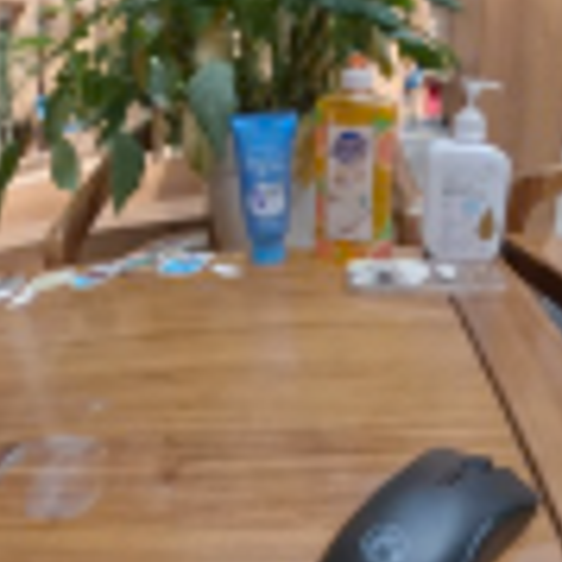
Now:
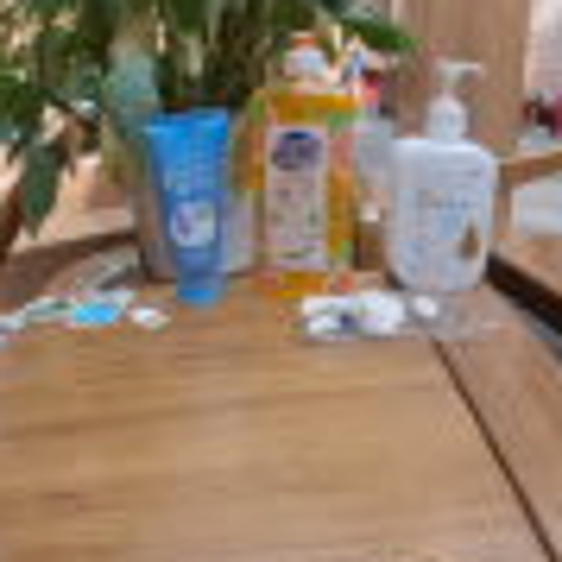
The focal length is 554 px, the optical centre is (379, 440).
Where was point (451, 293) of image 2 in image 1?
[469, 263]
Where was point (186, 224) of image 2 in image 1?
[261, 199]
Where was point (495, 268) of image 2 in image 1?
[532, 267]
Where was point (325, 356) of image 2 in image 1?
[365, 301]
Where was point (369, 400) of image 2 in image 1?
[394, 329]
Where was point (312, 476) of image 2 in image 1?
[345, 370]
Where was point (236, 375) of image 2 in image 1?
[295, 309]
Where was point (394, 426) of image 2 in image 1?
[410, 345]
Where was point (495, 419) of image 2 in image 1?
[488, 346]
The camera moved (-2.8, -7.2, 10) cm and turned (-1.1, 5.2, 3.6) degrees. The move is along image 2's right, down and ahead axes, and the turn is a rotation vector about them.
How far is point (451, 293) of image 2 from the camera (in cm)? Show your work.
In image 1: (469, 263)
Lens distortion: too large to triangulate
Depth ≈ 45.3 cm
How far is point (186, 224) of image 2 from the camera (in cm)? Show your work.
In image 1: (261, 199)
Lens distortion: too large to triangulate
Depth ≈ 39.6 cm
